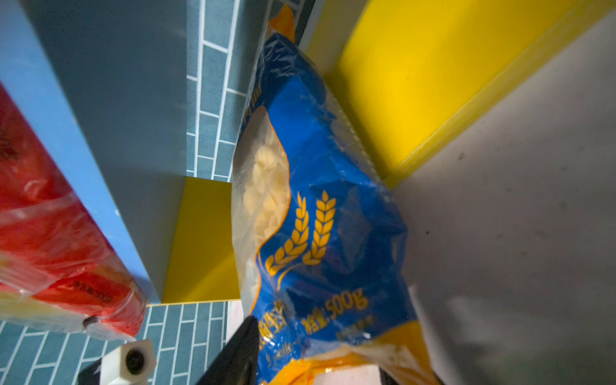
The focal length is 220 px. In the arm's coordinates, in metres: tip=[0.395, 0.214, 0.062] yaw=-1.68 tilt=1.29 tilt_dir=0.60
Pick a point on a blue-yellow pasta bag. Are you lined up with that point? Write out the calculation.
Blue-yellow pasta bag: at (319, 229)
Spot straight below the gripper: (310, 325)
Error right in the picture ≈ 0.023 m
Error up in the picture ≈ 0.034 m
Picture right, in the arm's axes = (cos(yaw), sin(yaw)) = (cos(-1.68), sin(-1.68)) = (-0.109, -0.994)
Picture up, in the arm's axes = (-sin(yaw), cos(yaw)) = (0.994, -0.109)
Move = error right × picture right + error up × picture up = 0.023 × (-0.109, -0.994) + 0.034 × (0.994, -0.109) = (0.031, -0.027) m
New position = tip + move = (0.395, 0.214) + (0.031, -0.027) = (0.426, 0.187) m
Length of the move = √(0.031² + (-0.027)²) = 0.041 m
Lined up (within 0.02 m)? 0.041 ≥ 0.02, so no
